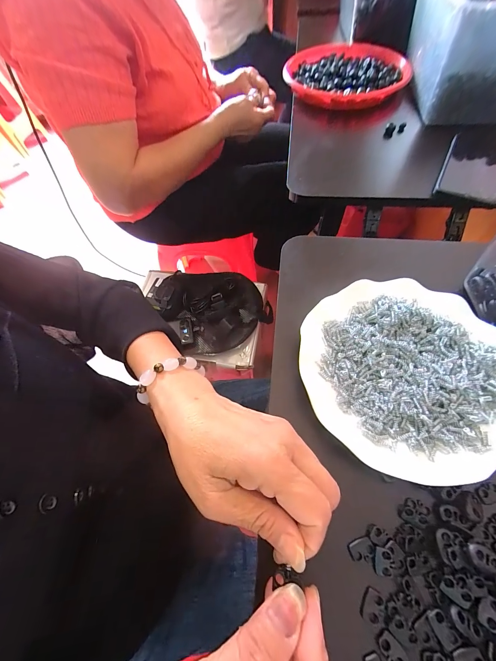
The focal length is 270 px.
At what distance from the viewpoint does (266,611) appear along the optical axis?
137mm

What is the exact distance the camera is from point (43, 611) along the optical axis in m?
0.204

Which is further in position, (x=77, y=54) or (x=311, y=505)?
(x=77, y=54)

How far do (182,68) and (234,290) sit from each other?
0.434 m

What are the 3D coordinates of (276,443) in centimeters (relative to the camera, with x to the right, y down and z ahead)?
(1.7, 6.7, 15.8)

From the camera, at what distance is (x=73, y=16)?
1.251 ft

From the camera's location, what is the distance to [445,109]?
44.0cm

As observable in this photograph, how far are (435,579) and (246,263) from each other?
2.718 ft

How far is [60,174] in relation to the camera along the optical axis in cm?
200.5

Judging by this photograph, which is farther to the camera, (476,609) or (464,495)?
(464,495)

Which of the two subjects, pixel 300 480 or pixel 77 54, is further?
pixel 77 54

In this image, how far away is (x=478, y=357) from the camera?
23.6 centimetres

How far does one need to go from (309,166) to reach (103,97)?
34.0cm

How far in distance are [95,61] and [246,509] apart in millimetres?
604

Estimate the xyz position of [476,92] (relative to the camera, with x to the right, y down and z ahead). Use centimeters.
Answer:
(35.4, -36.8, 41.7)

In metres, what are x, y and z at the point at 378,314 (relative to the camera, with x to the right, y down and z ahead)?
(0.129, -0.015, 0.266)

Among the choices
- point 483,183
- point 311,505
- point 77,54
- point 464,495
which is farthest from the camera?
point 483,183

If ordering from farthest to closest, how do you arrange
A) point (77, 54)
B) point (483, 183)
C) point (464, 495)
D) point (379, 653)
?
point (483, 183), point (77, 54), point (464, 495), point (379, 653)

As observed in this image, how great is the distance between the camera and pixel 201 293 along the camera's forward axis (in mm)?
663

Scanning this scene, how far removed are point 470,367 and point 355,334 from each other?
0.317 feet

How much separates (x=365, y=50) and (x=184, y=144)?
0.470 meters

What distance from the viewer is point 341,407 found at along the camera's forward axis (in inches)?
9.14

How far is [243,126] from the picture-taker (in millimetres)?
561
